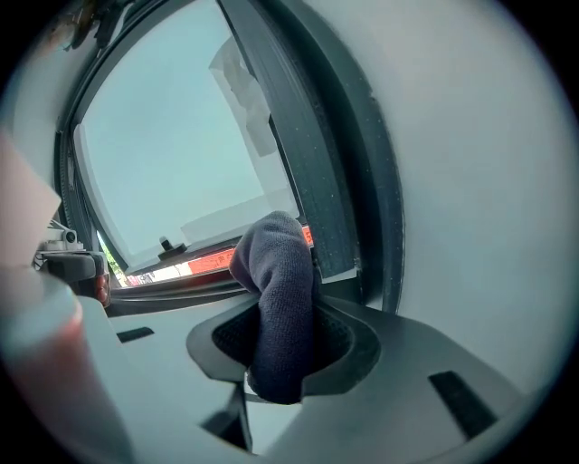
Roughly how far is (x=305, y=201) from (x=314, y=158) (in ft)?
0.100

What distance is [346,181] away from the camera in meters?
0.092

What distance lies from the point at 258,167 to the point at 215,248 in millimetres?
211

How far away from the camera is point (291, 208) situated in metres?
0.292

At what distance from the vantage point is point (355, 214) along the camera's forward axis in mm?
98

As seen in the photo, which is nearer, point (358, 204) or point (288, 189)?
point (358, 204)

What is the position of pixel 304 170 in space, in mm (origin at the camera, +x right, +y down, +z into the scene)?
(11, -39, 88)

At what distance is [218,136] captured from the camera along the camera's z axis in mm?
237

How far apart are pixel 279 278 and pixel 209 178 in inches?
11.75

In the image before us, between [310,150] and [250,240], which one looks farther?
[250,240]

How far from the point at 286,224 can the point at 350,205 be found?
0.053 meters

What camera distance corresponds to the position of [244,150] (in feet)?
0.824

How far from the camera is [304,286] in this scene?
0.255ft

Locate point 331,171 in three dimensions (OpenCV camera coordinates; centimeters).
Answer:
(3.0, -3.9, 8.9)

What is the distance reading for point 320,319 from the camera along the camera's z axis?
0.229 ft

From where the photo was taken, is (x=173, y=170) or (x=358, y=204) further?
(x=173, y=170)

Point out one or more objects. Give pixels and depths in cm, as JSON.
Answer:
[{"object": "cloth", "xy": [272, 264], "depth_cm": 9.0}]

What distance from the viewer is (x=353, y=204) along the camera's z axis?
0.096 meters
